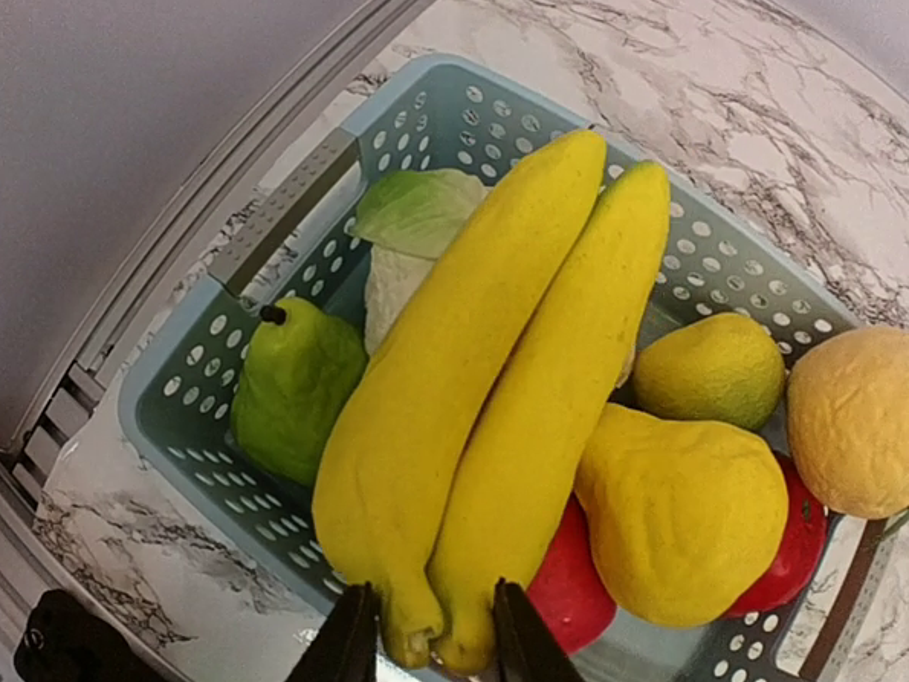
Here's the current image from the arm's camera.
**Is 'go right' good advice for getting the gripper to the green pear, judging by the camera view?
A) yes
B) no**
B) no

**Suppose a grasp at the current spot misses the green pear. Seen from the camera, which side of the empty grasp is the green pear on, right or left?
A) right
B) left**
B) left

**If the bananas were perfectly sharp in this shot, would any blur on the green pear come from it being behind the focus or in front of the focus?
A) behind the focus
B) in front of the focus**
A) behind the focus

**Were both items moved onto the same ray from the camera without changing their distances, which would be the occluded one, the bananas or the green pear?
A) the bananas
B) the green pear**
B) the green pear

